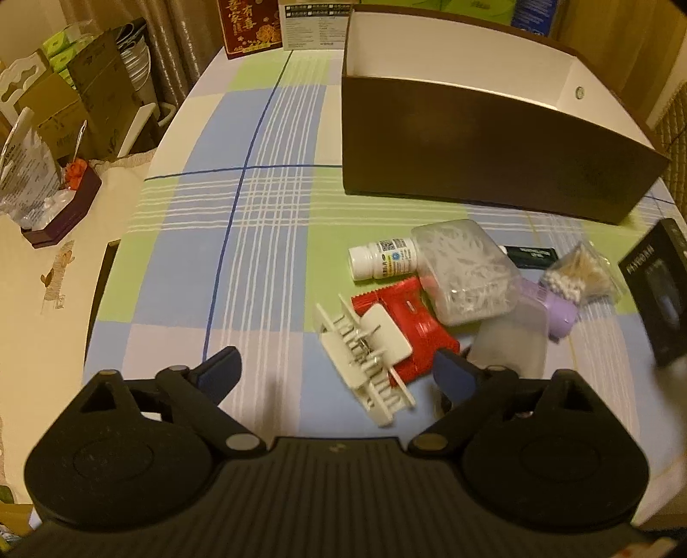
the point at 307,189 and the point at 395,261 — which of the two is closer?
the point at 395,261

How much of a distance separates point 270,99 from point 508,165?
30.7 cm

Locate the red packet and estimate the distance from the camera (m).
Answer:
(408,317), 0.196 m

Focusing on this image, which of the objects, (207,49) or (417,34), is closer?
(417,34)

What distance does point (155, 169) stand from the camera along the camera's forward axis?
1.042 ft

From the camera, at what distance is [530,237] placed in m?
0.264

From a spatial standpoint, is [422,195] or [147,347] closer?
[147,347]

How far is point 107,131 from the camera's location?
0.776 m

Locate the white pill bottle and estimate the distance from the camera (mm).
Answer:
(381, 259), 223 mm

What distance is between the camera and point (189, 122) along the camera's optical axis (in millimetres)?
359

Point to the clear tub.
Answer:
[463, 272]

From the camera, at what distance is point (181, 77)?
1216 millimetres

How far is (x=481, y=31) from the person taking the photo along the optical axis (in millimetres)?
306

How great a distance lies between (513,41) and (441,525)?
1.654 feet

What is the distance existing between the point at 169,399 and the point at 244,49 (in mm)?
573

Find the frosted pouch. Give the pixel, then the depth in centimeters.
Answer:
(510, 347), 17.1 centimeters

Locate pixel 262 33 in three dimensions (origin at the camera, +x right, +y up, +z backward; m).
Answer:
(-0.127, 0.412, -0.427)

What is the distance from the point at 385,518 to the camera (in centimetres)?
4.0

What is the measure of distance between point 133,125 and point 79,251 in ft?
2.049

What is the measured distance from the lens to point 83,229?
2.081 ft

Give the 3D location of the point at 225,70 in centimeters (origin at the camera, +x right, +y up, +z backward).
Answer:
(-18.3, 33.5, -43.0)
